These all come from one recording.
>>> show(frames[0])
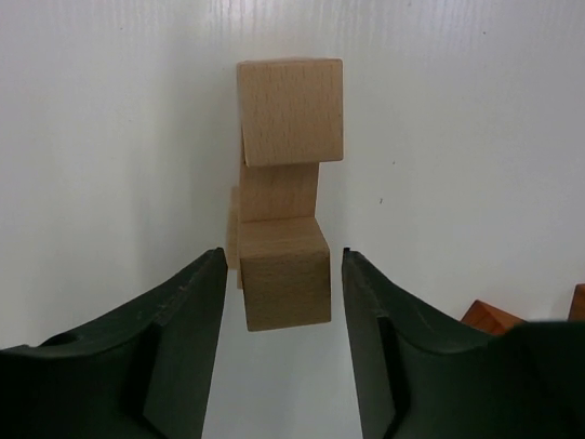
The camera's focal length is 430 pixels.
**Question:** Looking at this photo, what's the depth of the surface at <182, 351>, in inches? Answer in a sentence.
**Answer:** The picture puts the surface at <182, 351> at a depth of 3.9 in.

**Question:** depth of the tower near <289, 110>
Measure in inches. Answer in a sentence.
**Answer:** The picture puts the tower near <289, 110> at a depth of 4.8 in.

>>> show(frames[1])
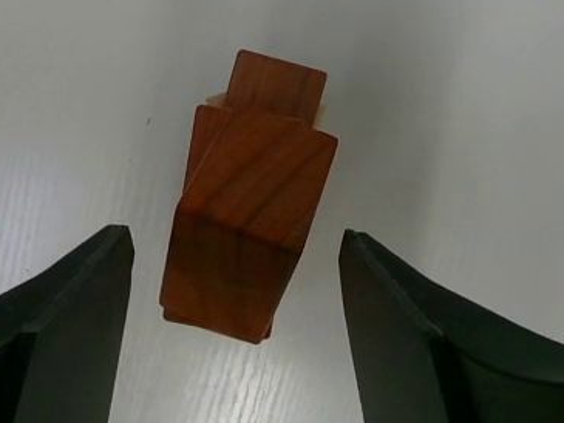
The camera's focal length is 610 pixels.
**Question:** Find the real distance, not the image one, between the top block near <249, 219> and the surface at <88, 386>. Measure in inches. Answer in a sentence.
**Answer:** Between the top block near <249, 219> and the surface at <88, 386>, the distance is 1.9 in.

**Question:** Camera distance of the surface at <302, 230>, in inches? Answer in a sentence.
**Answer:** Relative to the camera, the surface at <302, 230> sits at a depth of 5.5 in.

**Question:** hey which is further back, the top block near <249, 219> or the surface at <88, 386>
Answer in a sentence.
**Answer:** Looking at the top block near <249, 219> and the surface at <88, 386>, the one further back is the top block near <249, 219>.

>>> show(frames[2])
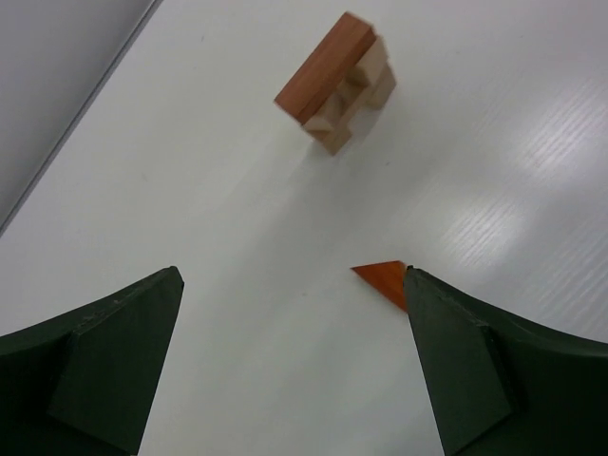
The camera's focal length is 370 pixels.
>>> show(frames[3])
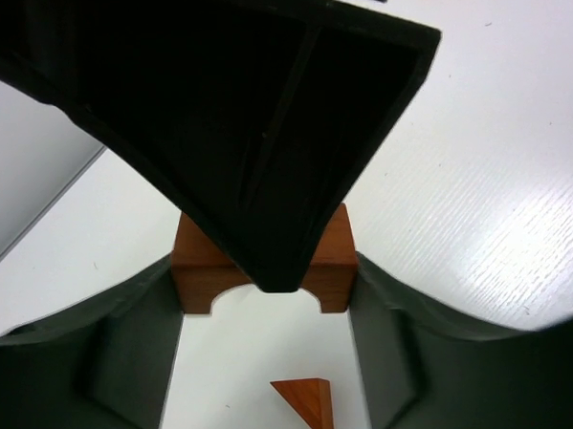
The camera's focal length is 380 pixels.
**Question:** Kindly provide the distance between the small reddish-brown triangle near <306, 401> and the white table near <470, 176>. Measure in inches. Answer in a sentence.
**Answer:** The Euclidean distance from the small reddish-brown triangle near <306, 401> to the white table near <470, 176> measures 9.3 in.

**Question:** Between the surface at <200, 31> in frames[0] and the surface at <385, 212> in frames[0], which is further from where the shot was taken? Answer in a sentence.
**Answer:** Between the surface at <385, 212> in frames[0] and the surface at <200, 31> in frames[0], the object deeper in the scene is the surface at <385, 212> in frames[0].

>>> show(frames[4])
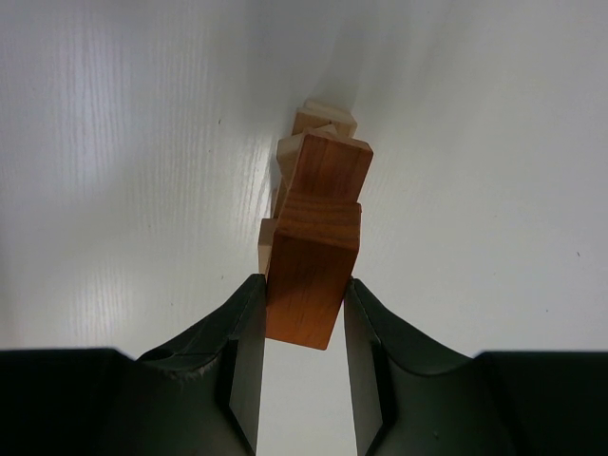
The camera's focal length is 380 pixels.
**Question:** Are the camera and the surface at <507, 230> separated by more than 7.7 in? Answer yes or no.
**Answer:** yes

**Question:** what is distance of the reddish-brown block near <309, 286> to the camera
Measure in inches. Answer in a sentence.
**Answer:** Measured from the camera, the reddish-brown block near <309, 286> is 5.5 in away.

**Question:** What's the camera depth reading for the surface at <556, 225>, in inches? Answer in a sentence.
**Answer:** The surface at <556, 225> sits 10.9 in from the camera.

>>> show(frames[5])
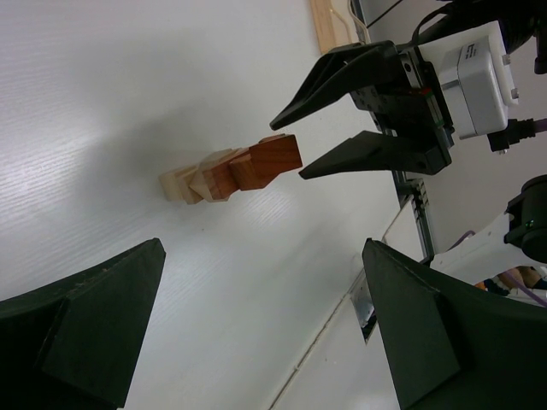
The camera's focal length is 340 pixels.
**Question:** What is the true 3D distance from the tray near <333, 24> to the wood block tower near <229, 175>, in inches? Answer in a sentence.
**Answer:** Measured in 3D, the distance from the tray near <333, 24> to the wood block tower near <229, 175> is 17.6 in.

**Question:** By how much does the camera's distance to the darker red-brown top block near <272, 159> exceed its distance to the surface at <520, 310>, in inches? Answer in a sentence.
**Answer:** Along the viewing axis, the darker red-brown top block near <272, 159> lies beyond the surface at <520, 310> by 8.9 in.

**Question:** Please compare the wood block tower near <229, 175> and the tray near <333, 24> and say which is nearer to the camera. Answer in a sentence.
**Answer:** Of the wood block tower near <229, 175> and the tray near <333, 24>, the shallower in depth is the wood block tower.

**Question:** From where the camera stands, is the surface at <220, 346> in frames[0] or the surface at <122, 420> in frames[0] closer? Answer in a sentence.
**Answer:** From the camera's viewpoint, the closer of the surface at <220, 346> in frames[0] and the surface at <122, 420> in frames[0] is the surface at <122, 420> in frames[0].

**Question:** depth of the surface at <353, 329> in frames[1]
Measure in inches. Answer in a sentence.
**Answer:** The camera depth at the surface at <353, 329> in frames[1] is 5.4 in.

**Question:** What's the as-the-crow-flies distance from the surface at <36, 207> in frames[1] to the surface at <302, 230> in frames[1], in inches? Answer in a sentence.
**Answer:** Taking depth into account, the surface at <36, 207> in frames[1] and the surface at <302, 230> in frames[1] are 7.3 in apart.

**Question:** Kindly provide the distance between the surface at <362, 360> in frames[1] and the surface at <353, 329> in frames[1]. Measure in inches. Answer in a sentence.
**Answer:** Taking depth into account, the surface at <362, 360> in frames[1] and the surface at <353, 329> in frames[1] are 0.4 in apart.

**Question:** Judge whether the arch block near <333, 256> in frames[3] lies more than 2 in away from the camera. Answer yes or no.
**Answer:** yes

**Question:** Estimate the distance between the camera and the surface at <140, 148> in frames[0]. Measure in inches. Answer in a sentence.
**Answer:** Measured from the camera, the surface at <140, 148> in frames[0] is 7.6 in away.

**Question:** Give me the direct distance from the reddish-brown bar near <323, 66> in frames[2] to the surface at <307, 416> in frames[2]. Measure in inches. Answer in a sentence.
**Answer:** As the crow flies, the reddish-brown bar near <323, 66> in frames[2] to the surface at <307, 416> in frames[2] is 11.6 in.

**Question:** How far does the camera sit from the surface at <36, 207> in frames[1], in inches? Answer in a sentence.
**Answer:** In camera coordinates, the surface at <36, 207> in frames[1] has a depth of 11.1 in.

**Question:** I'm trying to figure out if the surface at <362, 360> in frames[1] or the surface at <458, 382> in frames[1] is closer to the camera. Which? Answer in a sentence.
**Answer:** Of the surface at <362, 360> in frames[1] and the surface at <458, 382> in frames[1], the lower depth value goes to the surface at <458, 382> in frames[1].

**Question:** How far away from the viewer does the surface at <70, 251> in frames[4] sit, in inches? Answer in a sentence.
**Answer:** The camera is separated from the surface at <70, 251> in frames[4] by 10.6 in.

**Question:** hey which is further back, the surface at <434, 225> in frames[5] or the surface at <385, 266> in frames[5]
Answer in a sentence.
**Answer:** Between the surface at <434, 225> in frames[5] and the surface at <385, 266> in frames[5], the one lying at greater depth is the surface at <434, 225> in frames[5].

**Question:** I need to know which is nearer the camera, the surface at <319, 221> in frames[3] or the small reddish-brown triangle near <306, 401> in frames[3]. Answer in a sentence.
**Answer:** Of the surface at <319, 221> in frames[3] and the small reddish-brown triangle near <306, 401> in frames[3], the lower depth value goes to the surface at <319, 221> in frames[3].

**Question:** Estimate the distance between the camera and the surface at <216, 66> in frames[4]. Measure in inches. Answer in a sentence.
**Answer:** The surface at <216, 66> in frames[4] is at a depth of 8.4 in.

